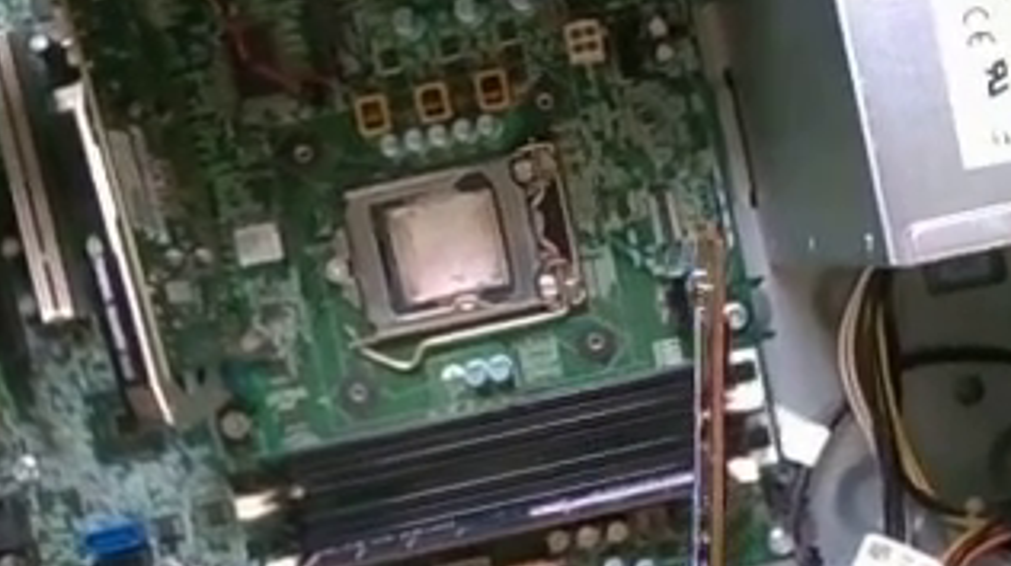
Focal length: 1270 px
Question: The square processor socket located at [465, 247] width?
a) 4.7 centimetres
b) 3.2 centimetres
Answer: a

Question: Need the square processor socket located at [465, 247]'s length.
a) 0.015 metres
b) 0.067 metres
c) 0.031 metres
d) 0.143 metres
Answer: b

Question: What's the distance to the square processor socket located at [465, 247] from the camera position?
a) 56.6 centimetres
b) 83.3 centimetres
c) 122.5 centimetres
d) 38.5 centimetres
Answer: d

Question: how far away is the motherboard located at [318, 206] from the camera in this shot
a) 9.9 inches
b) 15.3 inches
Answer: b

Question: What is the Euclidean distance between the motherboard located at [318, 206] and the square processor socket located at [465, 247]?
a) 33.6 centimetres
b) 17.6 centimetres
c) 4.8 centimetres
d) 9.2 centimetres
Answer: c

